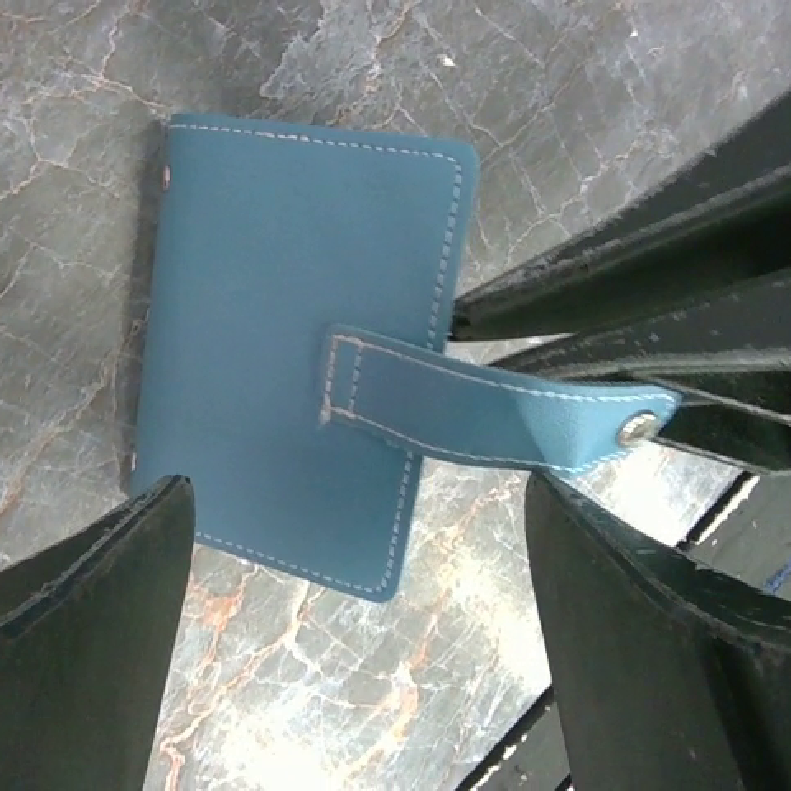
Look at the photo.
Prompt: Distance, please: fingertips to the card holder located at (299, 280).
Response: Estimated at 47 millimetres.

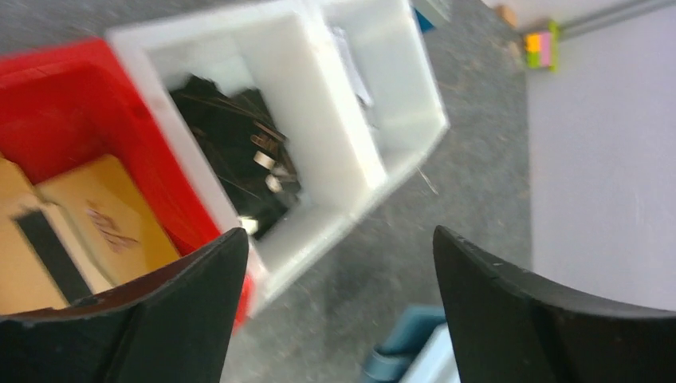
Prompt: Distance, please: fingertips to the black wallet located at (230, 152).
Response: Estimated at 139 millimetres.

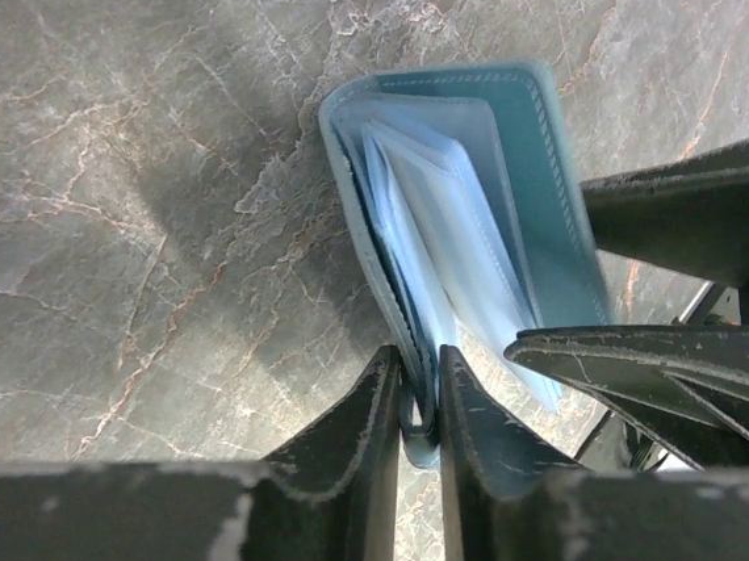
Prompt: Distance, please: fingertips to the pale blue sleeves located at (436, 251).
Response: Estimated at 28 millimetres.

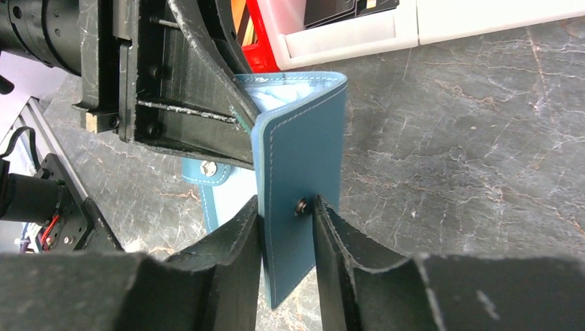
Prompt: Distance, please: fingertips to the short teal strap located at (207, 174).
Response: Estimated at 54 millimetres.

